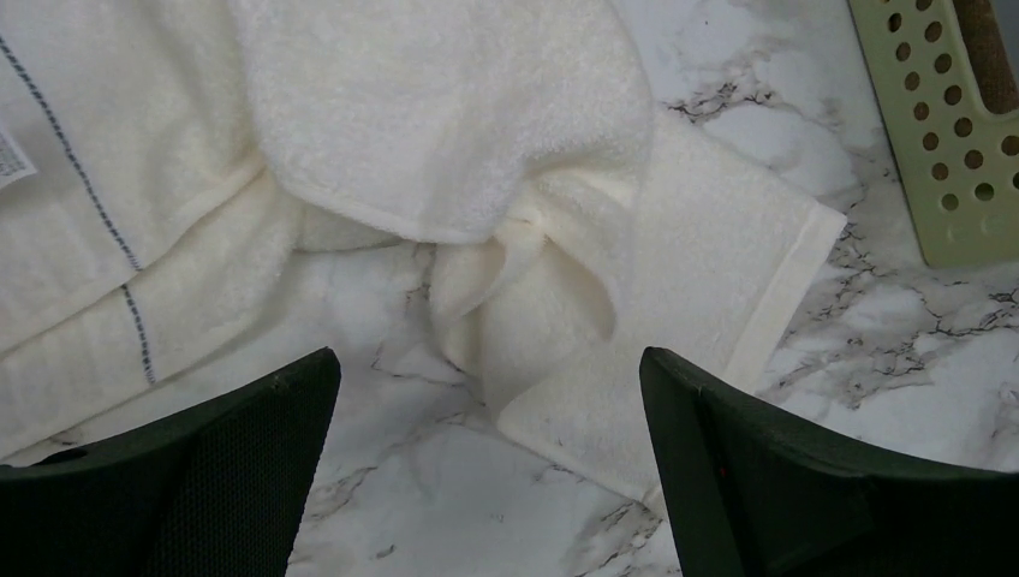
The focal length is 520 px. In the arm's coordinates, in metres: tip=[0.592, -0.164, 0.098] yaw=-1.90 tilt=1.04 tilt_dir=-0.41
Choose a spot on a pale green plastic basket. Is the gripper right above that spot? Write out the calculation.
Pale green plastic basket: at (953, 141)
Going straight down, the gripper lands at: (470, 364)
Offset right in the image ≈ 0.210 m
Offset up in the image ≈ 0.097 m
Image right, in the arm's axes = (cos(yaw), sin(yaw)) = (cos(-1.90), sin(-1.90)) = (-0.323, -0.946)
Image up, in the arm's axes = (-sin(yaw), cos(yaw)) = (0.946, -0.323)
Move = offset right * image right + offset up * image up = 0.210 * (-0.323, -0.946) + 0.097 * (0.946, -0.323) = (0.024, -0.230) m
Goal = tip + move = (0.592, -0.164) + (0.024, -0.230) = (0.616, -0.394) m
Length of the move = sqrt(0.024^2 + (-0.230)^2) = 0.231 m
Lined up (within 0.02 m)? 0.231 >= 0.02, so no
